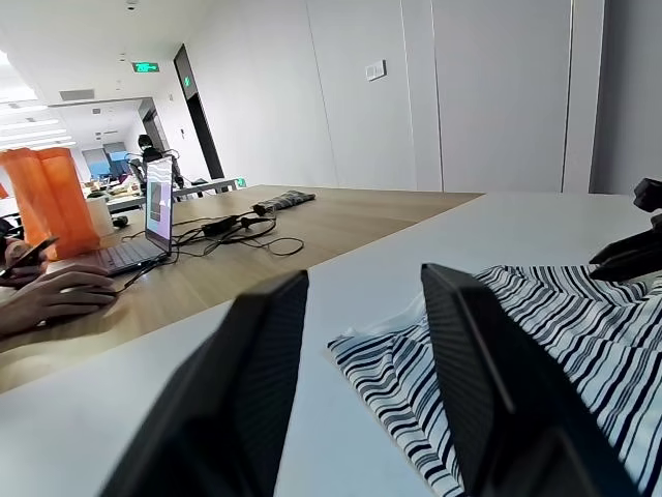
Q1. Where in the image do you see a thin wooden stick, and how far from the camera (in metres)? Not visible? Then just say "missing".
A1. missing

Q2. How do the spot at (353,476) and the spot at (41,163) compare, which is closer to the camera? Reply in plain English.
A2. I'd say the spot at (353,476).

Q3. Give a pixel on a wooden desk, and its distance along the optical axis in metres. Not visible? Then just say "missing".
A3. (253,265), 0.634 meters

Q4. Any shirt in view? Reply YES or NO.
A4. YES

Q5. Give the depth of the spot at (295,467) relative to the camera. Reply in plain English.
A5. Around 0.221 meters.

